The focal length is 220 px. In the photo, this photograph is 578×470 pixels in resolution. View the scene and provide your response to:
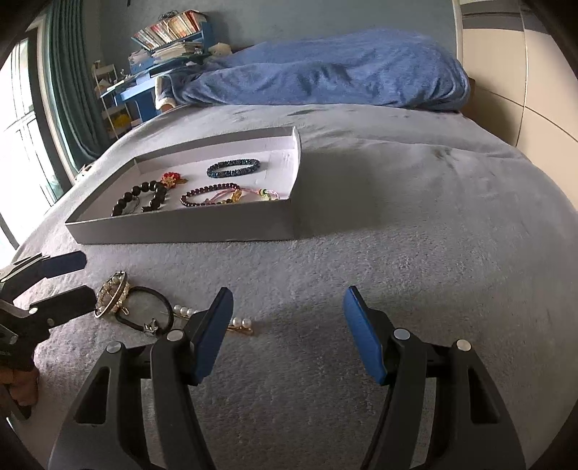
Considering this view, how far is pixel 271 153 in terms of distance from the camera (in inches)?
11.64

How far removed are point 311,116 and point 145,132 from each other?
554mm

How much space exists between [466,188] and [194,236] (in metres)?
0.308

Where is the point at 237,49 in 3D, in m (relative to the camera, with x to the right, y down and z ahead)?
(-0.357, -1.371, 1.162)

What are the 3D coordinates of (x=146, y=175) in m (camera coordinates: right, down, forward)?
(-0.240, -0.107, 0.318)

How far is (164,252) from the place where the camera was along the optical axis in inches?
6.86

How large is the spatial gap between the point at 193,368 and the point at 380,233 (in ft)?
0.509

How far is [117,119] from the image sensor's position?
1.448m

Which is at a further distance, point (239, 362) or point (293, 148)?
point (293, 148)

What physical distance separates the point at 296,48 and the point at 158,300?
114.3 cm

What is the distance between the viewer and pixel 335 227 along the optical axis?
17.6 cm

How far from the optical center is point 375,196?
0.664ft

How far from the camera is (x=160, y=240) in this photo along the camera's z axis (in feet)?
0.588

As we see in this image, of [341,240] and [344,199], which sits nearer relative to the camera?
[341,240]

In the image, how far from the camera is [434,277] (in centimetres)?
12.7

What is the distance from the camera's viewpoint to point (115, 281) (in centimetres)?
14.8

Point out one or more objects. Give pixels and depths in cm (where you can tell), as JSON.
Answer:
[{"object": "tie", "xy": [145, 311]}, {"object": "pearl pin", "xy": [238, 324], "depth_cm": 12.0}]

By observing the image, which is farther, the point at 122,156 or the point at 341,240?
the point at 122,156
